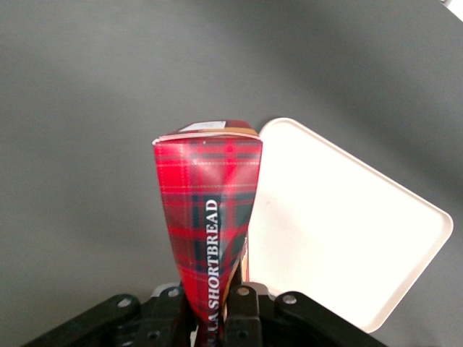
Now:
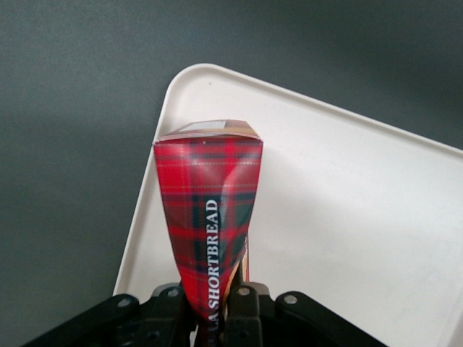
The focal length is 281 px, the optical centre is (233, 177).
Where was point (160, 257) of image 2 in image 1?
hidden
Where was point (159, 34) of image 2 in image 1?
[264, 95]
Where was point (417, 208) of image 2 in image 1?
[383, 223]
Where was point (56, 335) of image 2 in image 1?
on the gripper
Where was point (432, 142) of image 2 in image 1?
[400, 187]
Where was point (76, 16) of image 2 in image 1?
[222, 76]
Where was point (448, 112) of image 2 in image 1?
[414, 172]
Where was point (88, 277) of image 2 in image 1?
hidden
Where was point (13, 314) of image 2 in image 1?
[140, 234]
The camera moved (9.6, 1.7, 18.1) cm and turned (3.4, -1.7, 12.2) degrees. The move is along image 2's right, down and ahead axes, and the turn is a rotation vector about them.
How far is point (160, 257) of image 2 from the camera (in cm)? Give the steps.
Same point in image 1: hidden, so can't triangulate
Depth by eye ~ 26.5 cm
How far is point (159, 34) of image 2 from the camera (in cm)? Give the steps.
Same point in image 1: (264, 95)
Lens distortion: small
Corrected for the turn = (264, 95) rotated by (-3.4, 1.7, -12.2) degrees = (256, 107)
Parallax in x = 256 - 159 = 97 px
Pixels from centre = 256 - 233 = 23 px
Depth = (focal length * move right - pixels from centre * move ahead) / parallax = (281 * 9.6 - 23 * 18.1) / 97 = (2697.6 - 416.3) / 97 = 2281.3 / 97 = 23.5 cm
